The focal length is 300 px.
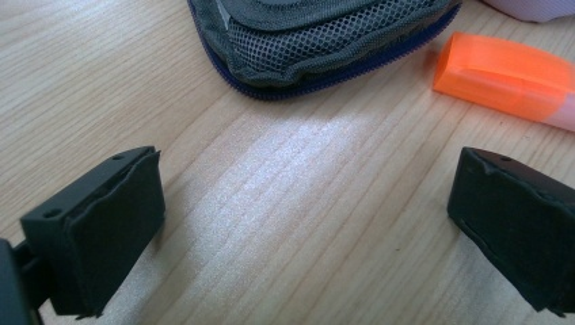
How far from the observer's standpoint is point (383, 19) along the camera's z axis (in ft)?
0.321

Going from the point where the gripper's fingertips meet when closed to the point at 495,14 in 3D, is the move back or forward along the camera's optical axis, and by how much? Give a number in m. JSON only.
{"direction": "forward", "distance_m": 0.024}

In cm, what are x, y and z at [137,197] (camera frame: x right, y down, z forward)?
(-3.7, 0.8, 7.2)

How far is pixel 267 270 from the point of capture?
9.0cm

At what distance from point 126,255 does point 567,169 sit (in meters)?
0.142

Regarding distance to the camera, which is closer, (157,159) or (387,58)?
(157,159)

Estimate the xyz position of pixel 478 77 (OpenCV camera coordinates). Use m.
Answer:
(0.067, -0.030, 0.103)

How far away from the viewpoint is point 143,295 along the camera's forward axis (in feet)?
0.284

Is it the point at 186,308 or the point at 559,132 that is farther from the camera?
the point at 559,132

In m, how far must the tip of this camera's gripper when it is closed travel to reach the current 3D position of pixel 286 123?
0.011

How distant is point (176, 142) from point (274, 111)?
0.037m

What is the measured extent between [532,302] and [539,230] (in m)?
0.016

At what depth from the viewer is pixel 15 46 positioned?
12.2cm

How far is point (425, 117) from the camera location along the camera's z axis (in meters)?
0.111

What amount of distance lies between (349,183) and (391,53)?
0.158 feet

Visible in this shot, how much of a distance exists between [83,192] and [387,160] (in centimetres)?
8.9

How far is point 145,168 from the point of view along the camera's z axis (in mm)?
76

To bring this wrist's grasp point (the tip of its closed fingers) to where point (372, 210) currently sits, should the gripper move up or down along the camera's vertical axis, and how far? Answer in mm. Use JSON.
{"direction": "down", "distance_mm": 20}

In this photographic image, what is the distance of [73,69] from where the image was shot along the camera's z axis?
11.8 cm

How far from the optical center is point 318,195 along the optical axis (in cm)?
9.9

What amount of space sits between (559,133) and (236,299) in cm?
12.8

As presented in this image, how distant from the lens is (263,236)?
0.094 m

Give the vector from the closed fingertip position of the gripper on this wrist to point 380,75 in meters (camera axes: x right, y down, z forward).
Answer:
(0.033, -0.031, 0.010)

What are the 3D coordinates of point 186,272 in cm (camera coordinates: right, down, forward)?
(-3.1, 3.4, 8.9)

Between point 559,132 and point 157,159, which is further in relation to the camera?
point 559,132
